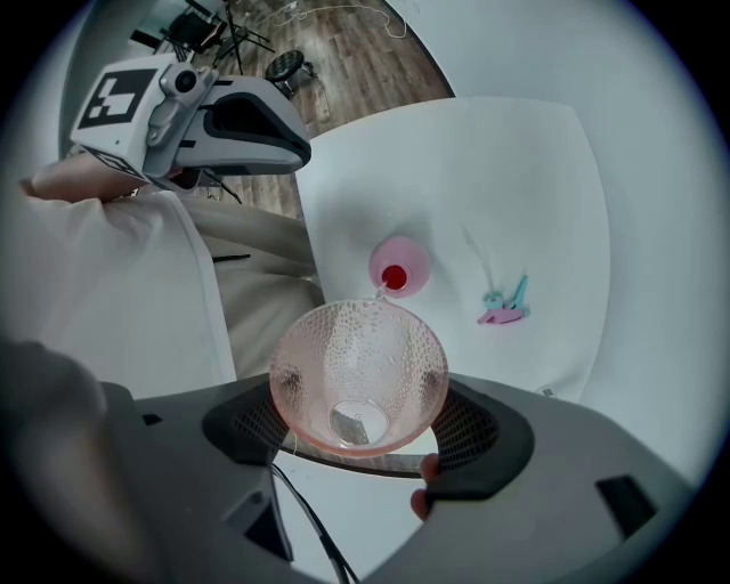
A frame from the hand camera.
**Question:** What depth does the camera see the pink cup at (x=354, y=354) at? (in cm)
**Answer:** 7.8 centimetres

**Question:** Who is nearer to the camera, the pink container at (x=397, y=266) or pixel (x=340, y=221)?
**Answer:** the pink container at (x=397, y=266)

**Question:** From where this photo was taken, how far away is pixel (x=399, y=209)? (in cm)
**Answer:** 25.8 centimetres

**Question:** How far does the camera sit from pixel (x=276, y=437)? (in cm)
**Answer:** 6.3 centimetres

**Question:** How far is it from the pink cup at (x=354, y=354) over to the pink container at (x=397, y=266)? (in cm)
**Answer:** 8.1 centimetres

